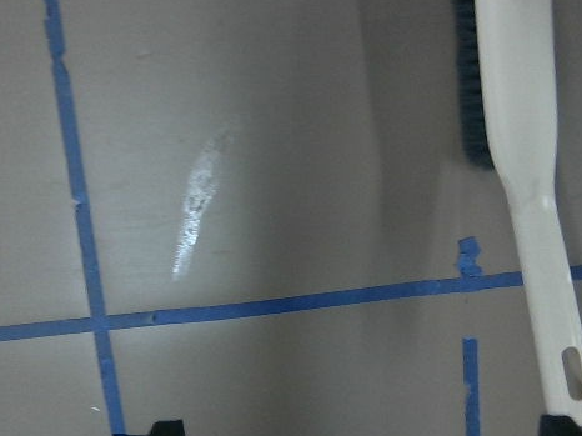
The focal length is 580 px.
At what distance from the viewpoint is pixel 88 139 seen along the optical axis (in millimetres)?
361

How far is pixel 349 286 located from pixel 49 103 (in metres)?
0.217

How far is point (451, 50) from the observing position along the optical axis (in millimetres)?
346

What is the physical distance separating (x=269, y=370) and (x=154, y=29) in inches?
8.94

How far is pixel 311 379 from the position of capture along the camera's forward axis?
38.7 centimetres

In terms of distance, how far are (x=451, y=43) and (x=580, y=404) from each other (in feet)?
0.702

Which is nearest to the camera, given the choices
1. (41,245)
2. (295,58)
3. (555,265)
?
(555,265)

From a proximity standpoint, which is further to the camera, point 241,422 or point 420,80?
point 241,422

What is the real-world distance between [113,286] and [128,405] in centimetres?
8.3

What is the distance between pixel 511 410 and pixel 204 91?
0.959 ft

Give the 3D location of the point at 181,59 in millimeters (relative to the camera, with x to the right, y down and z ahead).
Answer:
(-65, -95, 351)

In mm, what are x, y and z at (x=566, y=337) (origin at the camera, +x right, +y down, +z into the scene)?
(143, 62, 295)

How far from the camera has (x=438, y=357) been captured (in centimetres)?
38.2

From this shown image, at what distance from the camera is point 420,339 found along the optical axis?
38.0cm

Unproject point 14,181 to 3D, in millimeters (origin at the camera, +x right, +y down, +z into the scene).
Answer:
(-172, -22, 368)

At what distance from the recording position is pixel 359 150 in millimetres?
358

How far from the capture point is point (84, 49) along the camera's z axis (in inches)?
13.85

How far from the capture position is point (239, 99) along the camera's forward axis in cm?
35.5

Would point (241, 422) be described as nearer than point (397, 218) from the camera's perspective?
No

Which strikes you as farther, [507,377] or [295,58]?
[507,377]

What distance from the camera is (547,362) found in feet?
0.974

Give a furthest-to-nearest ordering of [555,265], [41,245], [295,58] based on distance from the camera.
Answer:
[41,245], [295,58], [555,265]

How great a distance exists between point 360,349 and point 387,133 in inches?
5.62
